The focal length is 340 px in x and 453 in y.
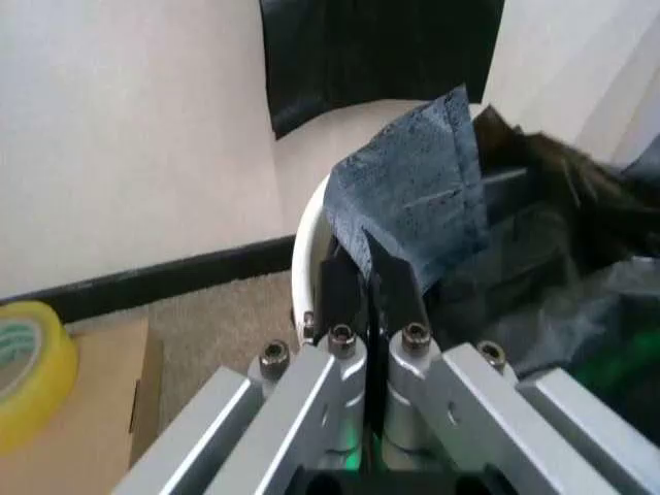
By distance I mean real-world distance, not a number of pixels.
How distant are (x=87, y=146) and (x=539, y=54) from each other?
0.63 metres

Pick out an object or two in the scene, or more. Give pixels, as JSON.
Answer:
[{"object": "bag", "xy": [413, 207]}]

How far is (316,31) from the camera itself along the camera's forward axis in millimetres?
357

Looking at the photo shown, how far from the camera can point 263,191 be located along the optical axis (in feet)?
1.61

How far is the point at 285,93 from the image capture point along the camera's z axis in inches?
14.59

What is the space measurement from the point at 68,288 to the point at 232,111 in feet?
1.01

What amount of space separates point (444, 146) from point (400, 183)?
0.02m

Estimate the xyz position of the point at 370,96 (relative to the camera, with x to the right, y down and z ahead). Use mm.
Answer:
(54, -149, 433)

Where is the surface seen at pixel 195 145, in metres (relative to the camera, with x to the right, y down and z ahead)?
(-0.172, -0.100, 0.428)

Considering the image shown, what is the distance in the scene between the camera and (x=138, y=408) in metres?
0.37

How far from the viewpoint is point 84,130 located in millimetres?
382

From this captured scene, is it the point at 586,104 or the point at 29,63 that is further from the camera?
the point at 586,104

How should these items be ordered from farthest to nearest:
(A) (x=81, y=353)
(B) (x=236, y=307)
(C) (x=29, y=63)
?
(B) (x=236, y=307)
(A) (x=81, y=353)
(C) (x=29, y=63)

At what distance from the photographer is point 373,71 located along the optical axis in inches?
16.32

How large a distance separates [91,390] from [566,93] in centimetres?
76.6

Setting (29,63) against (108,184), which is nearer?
(29,63)

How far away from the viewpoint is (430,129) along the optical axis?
142 mm

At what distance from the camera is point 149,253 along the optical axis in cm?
48.7
